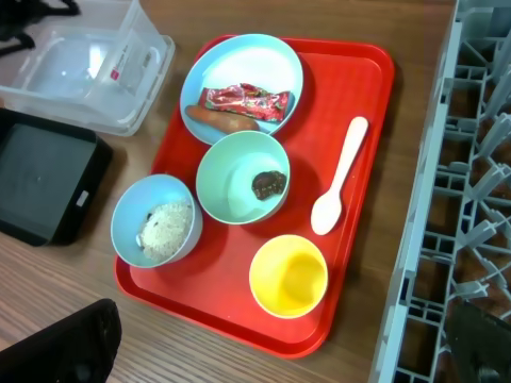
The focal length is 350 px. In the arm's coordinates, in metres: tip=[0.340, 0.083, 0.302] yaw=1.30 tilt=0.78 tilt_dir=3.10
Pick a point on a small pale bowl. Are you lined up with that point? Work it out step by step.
Small pale bowl: pixel (248, 153)
Where the gripper would land if it went straight down: (347, 311)
Error right in the picture ≈ -0.116 m
Error up in the picture ≈ 0.193 m
Picture right, in the arm's axes = (cos(yaw), sin(yaw)) = (cos(1.30), sin(1.30)) = (0.267, 0.964)
Picture up, in the arm's axes = (-sin(yaw), cos(yaw)) = (-0.964, 0.267)
Move = error right * picture right + error up * picture up = -0.116 * (0.267, 0.964) + 0.193 * (-0.964, 0.267) = (-0.217, -0.060) m
New position = tip + move = (0.340, 0.083) + (-0.217, -0.060) = (0.123, 0.023) m
Length of the move = sqrt((-0.217)^2 + (-0.060)^2) = 0.225 m
Lined up (within 0.02 m)? 0.225 >= 0.02, so no
